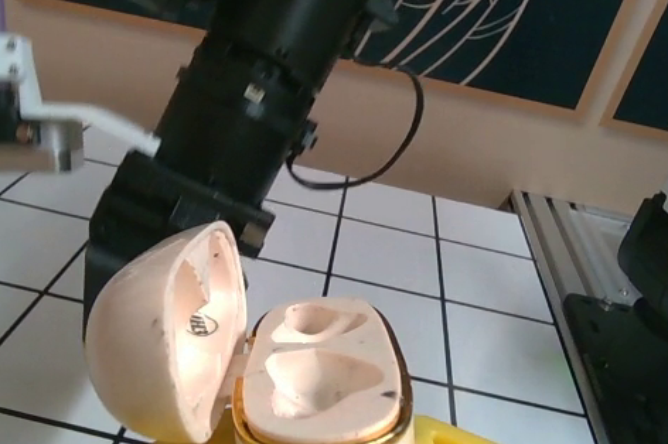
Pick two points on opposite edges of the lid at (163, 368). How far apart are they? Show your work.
Actual size ≈ 2.8 cm
Opposite edges: (160, 440), (170, 238)
Apparent size = √((170 − 160)² + (440 − 238)²) = 202 px
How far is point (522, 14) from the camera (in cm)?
59.2
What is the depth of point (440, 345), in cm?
43.1
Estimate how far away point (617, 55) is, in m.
0.599
